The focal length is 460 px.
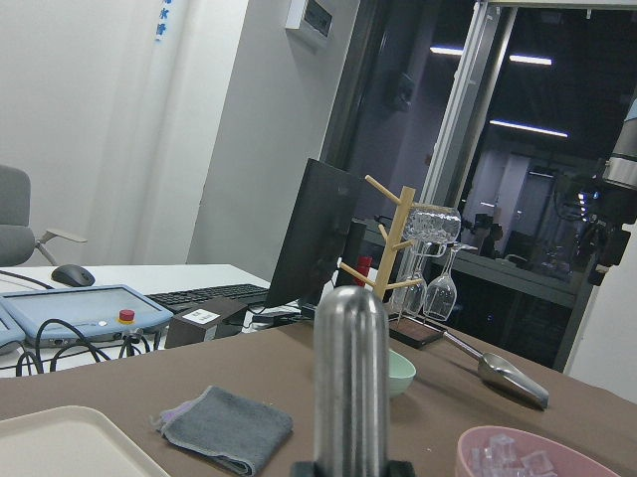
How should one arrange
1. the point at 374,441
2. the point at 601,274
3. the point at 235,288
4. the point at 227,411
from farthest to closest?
1. the point at 235,288
2. the point at 601,274
3. the point at 227,411
4. the point at 374,441

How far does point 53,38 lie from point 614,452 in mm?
2453

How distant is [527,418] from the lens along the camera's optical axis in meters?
0.809

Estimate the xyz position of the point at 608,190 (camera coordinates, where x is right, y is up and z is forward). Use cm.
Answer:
(51.0, 9.0, 81.4)

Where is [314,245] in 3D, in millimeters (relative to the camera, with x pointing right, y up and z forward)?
(-12, -11, 1074)

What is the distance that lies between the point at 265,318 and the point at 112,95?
1.782 metres

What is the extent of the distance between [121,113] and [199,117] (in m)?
0.419

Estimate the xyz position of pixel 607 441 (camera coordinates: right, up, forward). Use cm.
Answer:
(50.3, -35.0, 80.2)

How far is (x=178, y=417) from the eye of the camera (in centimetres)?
52.1

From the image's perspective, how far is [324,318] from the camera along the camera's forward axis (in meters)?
0.134

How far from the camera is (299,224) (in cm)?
94.9

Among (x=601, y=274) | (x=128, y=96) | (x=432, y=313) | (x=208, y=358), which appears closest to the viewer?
(x=208, y=358)

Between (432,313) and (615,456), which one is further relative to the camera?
(432,313)

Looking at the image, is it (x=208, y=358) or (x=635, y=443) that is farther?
(x=635, y=443)

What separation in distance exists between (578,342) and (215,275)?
1.572 meters

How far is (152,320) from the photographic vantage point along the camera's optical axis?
94.2cm

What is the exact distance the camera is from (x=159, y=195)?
2.427 metres

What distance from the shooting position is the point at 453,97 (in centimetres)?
145.7

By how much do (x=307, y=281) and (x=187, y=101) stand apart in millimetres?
1618

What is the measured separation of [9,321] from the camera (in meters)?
0.773

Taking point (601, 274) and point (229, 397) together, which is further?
point (601, 274)

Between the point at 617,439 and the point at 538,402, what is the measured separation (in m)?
0.138

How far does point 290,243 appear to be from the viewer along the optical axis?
3.078 feet
